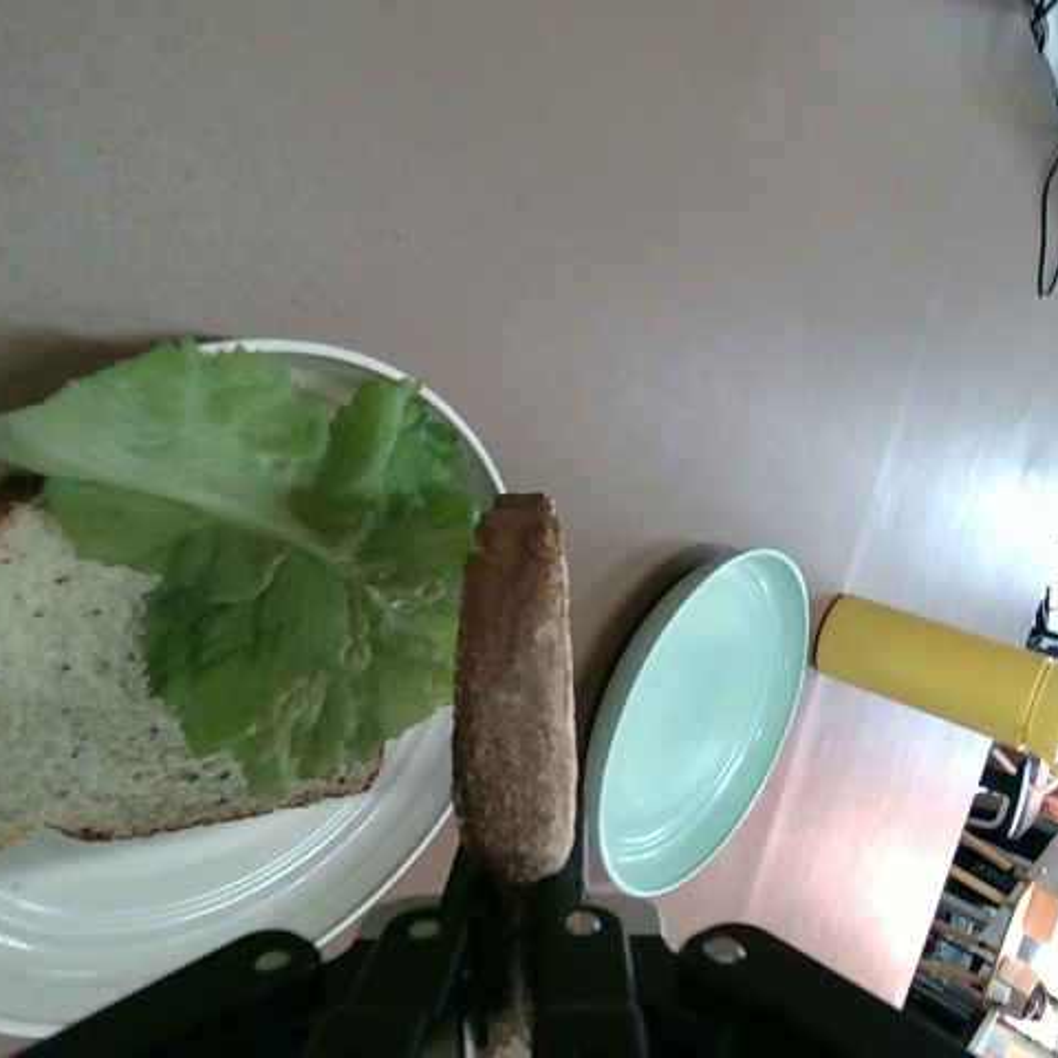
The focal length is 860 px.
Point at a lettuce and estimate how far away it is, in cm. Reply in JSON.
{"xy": [305, 534], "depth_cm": 20.0}
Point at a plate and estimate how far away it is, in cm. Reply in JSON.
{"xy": [12, 942], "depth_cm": 22.4}
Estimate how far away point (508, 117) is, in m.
0.288
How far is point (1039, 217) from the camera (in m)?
0.769
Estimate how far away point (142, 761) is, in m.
0.239
